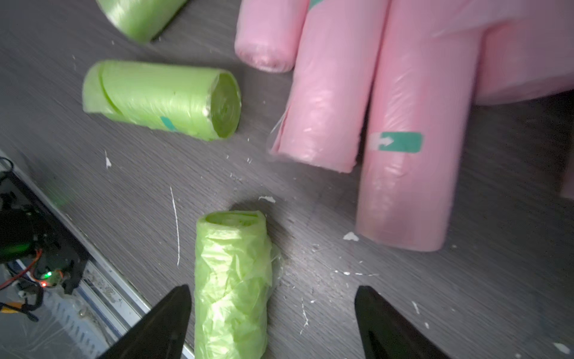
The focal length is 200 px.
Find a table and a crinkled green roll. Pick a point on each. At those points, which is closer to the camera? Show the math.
Table: at (140, 186), depth: about 22.6 cm
Crinkled green roll: at (230, 279), depth: about 14.2 cm
Comparison: 14.2 < 22.6
Answer: crinkled green roll
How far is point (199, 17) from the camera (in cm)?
19.1
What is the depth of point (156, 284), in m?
0.227
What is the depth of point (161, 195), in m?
0.217
